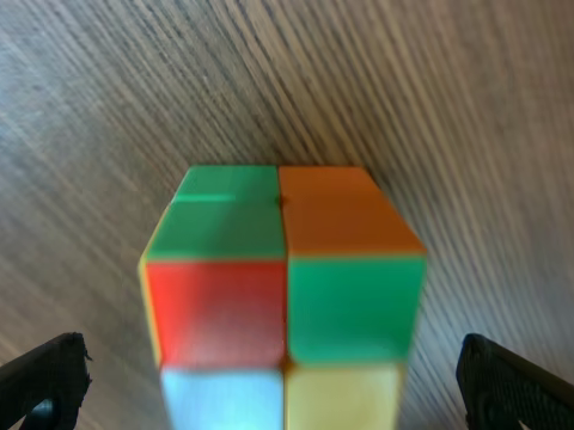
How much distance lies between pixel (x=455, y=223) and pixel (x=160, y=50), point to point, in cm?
Just about 9.8 cm.
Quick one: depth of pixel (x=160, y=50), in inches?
Maybe 3.8 in.
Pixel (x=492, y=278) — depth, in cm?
It's roughly 13.1 cm from the lens.
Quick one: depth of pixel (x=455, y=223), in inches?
4.8 in.
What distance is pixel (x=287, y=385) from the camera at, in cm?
It's about 7.7 cm away.
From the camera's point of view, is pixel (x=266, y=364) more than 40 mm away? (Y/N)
Y
